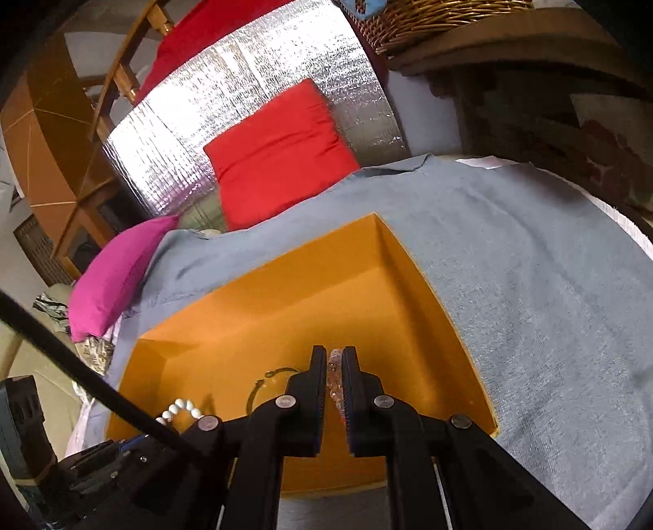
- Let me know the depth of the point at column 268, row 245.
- 42.3 centimeters
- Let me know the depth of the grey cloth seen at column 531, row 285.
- 15.7 centimeters
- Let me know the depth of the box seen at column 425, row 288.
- 14.1 centimeters
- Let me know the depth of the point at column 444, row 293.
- 19.8 centimeters
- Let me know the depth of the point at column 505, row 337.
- 14.6 centimeters
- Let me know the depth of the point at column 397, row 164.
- 45.2 centimeters
